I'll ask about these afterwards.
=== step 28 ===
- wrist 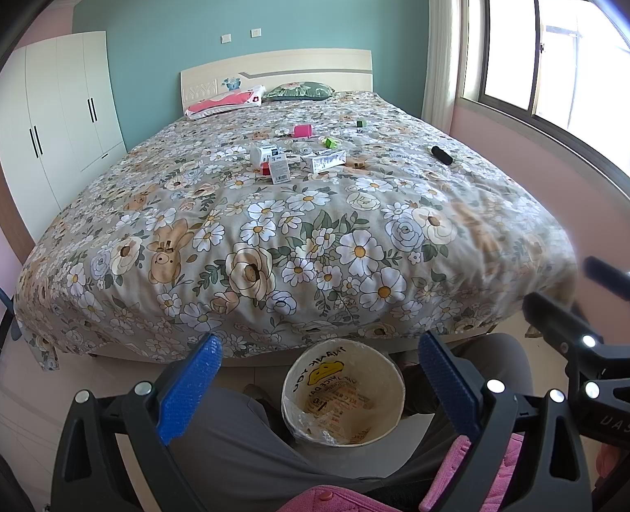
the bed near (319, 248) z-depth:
40 cm
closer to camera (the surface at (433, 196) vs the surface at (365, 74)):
The surface at (433, 196)
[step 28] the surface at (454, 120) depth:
167 cm
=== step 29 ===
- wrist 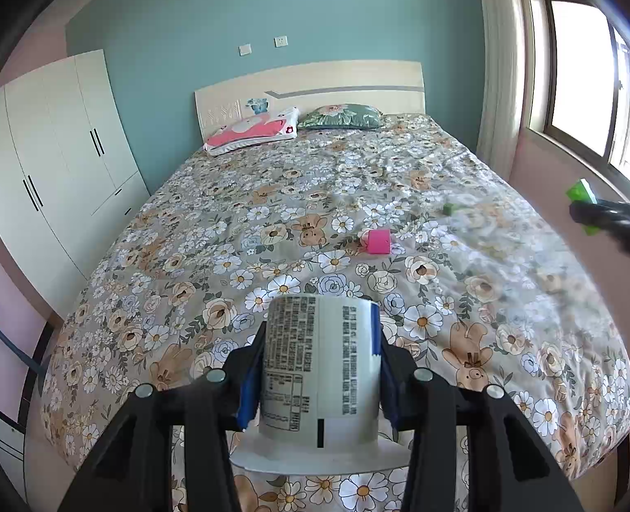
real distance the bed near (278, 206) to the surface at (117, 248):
75 cm
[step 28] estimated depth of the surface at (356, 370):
59 cm
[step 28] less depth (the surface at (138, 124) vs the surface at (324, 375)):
The surface at (324, 375)
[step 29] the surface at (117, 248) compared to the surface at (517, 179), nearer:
The surface at (117, 248)
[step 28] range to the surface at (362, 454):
57 cm
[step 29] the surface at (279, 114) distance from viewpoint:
151 cm
